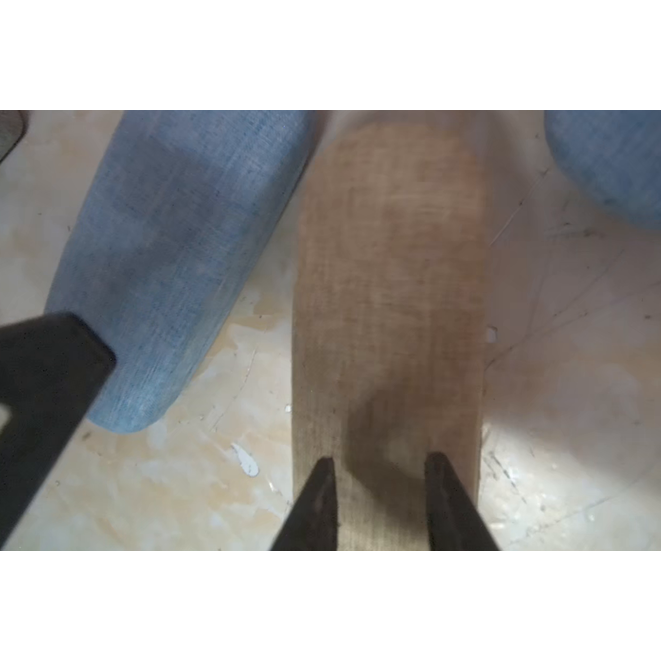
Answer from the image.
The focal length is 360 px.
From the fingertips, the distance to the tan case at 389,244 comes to 6.2 centimeters.
